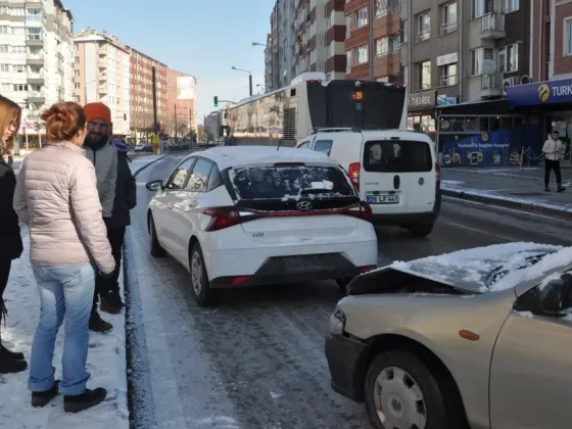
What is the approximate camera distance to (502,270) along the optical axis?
335 cm

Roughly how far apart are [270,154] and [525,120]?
27.5 m

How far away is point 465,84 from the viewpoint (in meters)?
35.4

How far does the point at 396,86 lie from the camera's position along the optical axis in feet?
59.4

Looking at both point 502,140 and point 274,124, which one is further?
point 502,140

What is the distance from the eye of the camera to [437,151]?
2863cm

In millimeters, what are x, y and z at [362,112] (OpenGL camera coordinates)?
(2079, 2785, -17669)

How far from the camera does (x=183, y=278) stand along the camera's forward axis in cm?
748

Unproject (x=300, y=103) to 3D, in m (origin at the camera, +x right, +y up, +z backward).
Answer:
(0.41, 3.14, -18.18)

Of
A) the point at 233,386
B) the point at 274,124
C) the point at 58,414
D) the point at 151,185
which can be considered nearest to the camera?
the point at 58,414

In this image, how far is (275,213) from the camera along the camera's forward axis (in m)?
5.92

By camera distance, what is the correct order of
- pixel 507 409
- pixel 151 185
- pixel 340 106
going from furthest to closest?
pixel 340 106
pixel 151 185
pixel 507 409

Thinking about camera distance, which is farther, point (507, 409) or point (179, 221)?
point (179, 221)

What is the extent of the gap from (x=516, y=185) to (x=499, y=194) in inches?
126

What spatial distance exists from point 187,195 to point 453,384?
14.6ft

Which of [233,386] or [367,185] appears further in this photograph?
[367,185]

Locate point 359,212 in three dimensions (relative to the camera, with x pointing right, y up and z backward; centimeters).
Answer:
(71, 1, -624)

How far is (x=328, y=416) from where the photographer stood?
383cm

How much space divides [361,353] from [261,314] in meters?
2.69

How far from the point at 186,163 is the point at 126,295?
2006mm

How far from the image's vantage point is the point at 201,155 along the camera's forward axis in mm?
7262

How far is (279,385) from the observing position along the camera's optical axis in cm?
432

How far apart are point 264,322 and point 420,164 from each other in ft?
17.3
